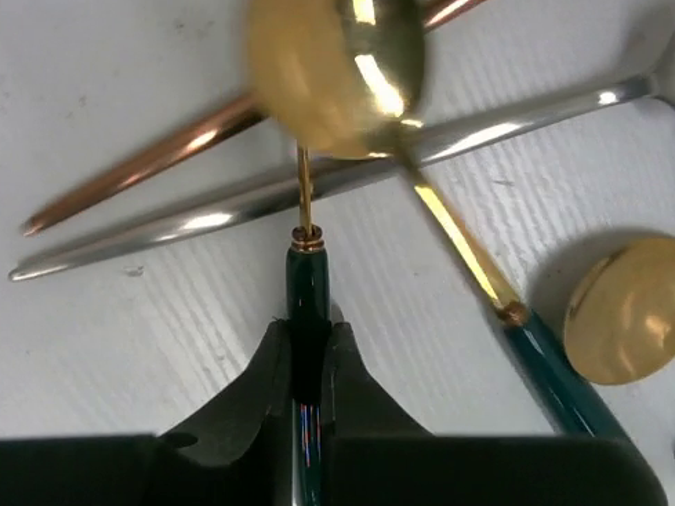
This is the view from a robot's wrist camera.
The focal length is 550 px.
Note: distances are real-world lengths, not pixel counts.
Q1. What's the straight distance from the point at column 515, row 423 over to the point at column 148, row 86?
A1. ~13.8 centimetres

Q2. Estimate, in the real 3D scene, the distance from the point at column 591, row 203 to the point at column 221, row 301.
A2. Approximately 10.1 centimetres.

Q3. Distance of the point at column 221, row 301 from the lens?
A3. That's 14.8 centimetres.

